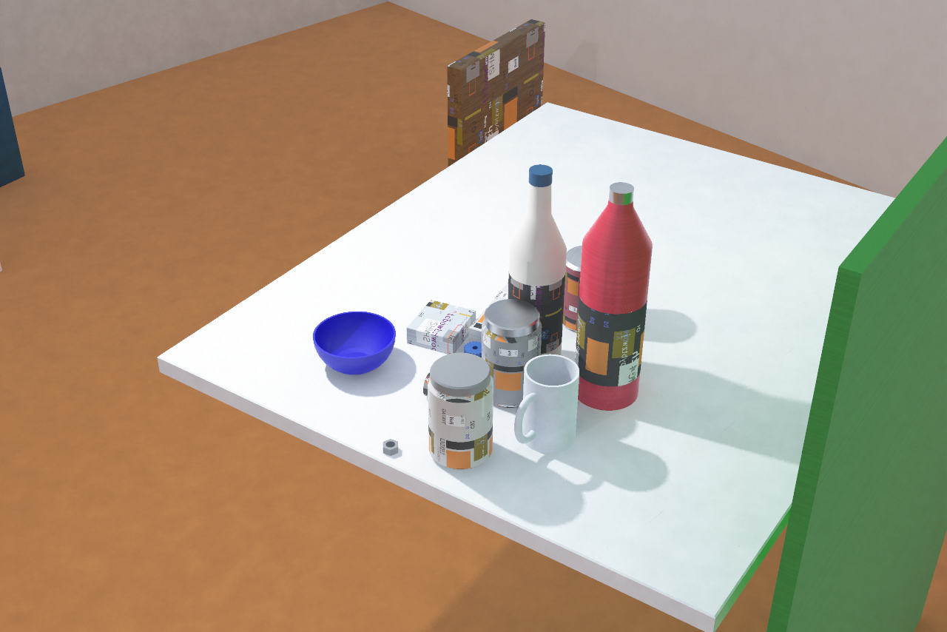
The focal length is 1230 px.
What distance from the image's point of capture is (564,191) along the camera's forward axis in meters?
2.151

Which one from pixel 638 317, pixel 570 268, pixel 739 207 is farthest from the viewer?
pixel 739 207

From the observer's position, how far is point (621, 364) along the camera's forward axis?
1.598m

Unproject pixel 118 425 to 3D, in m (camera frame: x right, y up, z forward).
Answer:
(-0.885, -0.273, 3.058)

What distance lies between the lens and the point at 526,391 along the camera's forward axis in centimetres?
153.6

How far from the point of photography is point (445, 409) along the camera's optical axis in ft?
4.869

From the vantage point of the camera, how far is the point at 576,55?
15.943 ft

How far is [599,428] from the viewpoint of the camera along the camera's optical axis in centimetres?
160.8

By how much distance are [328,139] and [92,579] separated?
2.165 meters

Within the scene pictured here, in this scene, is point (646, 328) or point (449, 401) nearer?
point (449, 401)

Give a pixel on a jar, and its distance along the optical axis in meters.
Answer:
(510, 346), 1.580 meters

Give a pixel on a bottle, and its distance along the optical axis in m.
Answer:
(540,260), 1.595 m

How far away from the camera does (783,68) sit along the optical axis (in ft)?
13.680

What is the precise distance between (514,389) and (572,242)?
0.456m

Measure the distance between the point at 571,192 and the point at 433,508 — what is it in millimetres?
971

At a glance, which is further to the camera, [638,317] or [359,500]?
[359,500]

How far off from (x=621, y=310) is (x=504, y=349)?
0.158m

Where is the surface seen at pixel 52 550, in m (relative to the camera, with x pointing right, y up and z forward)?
(-0.925, -0.514, 2.700)

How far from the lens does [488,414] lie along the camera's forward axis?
1508mm
